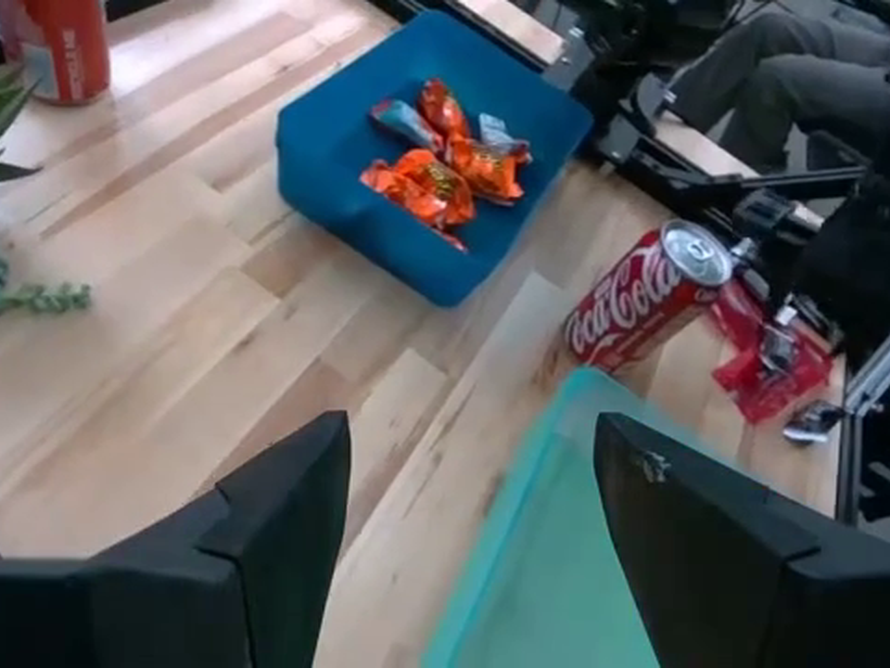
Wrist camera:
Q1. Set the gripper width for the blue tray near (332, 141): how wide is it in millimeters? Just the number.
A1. 208

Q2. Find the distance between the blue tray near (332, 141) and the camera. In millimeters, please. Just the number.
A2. 510

